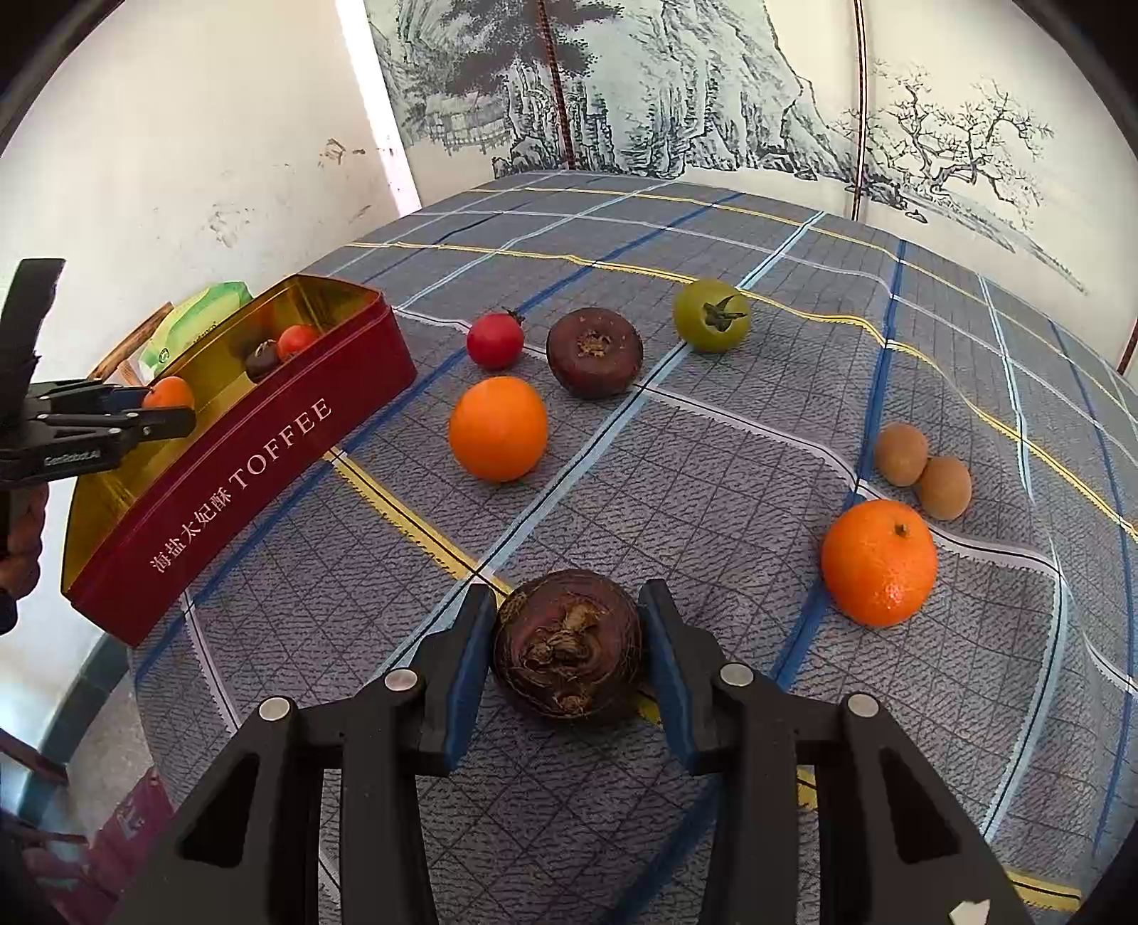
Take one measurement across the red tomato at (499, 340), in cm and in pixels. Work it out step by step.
Real span ≈ 2.8 cm
Edges: (466, 347), (523, 335)
Apparent span = √((523 - 466)² + (347 - 335)²) = 58 px
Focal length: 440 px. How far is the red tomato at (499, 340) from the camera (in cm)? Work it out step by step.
Distance from the camera = focal length × real span / apparent span = 440 × 2.8 / 58 = 21.2 cm
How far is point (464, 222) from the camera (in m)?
0.429
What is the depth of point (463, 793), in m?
0.096
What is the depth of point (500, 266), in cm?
31.3
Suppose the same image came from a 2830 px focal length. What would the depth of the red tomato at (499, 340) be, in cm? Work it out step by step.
Distance from the camera = focal length × real span / apparent span = 2830 × 2.8 / 58 = 136.6 cm
